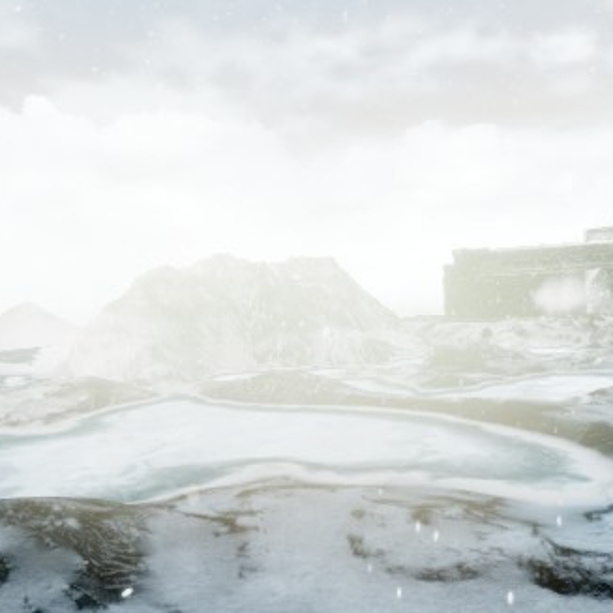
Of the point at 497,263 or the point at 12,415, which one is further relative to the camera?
the point at 497,263

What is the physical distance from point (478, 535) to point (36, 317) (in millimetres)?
55106

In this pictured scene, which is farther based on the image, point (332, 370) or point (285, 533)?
point (332, 370)

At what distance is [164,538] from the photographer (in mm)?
8815

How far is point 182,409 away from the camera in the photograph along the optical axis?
20237mm

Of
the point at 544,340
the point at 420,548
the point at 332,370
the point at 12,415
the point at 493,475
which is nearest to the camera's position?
the point at 420,548

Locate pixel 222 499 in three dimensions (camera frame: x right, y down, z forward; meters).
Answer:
(-1.43, 3.16, 10.16)

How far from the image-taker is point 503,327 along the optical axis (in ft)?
112

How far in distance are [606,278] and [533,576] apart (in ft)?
134

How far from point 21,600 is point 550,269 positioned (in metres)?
36.2

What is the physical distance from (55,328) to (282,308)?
3102 cm

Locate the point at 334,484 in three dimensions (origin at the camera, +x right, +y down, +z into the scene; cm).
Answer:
(47, 321, 1129)

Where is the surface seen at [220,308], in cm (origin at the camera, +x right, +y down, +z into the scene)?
(-471, 5, 3203)

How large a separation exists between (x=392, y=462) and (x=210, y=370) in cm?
1517

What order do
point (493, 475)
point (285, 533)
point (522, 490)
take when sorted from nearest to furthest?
point (285, 533) < point (522, 490) < point (493, 475)

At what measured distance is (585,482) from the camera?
11221 mm

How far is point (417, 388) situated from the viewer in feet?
69.5

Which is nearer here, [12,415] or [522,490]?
[522,490]

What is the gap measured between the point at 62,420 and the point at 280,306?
612 inches

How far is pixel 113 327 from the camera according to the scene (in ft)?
89.9

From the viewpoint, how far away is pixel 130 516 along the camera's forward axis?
9203 millimetres

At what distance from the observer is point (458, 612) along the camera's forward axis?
663 cm

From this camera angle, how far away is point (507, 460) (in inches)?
523
